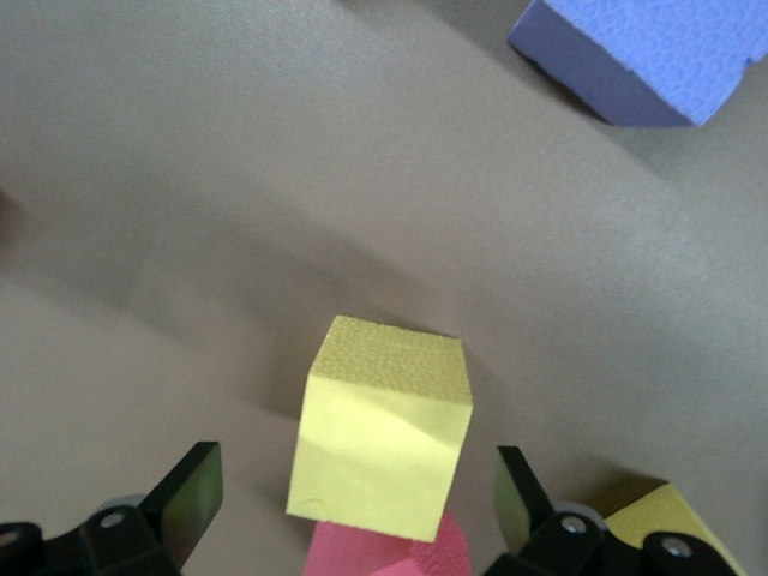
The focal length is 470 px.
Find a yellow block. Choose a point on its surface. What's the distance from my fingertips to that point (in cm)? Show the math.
Where the fingertips would meet: at (358, 469), depth ≈ 16.4 cm
Yellow block: at (388, 396), depth ≈ 16.5 cm
Forward = object depth - fingertip depth = 16.5 - 16.4 = 0.1 cm
Right of the fingertips ≈ 1.0 cm
Down from the fingertips ≈ -2.6 cm
Total distance = √(forward² + right² + down²) = √(0.1² + 1.0² + (-2.6)²) = 2.8 cm
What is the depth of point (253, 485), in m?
0.25
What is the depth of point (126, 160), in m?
0.20
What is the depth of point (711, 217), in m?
0.20
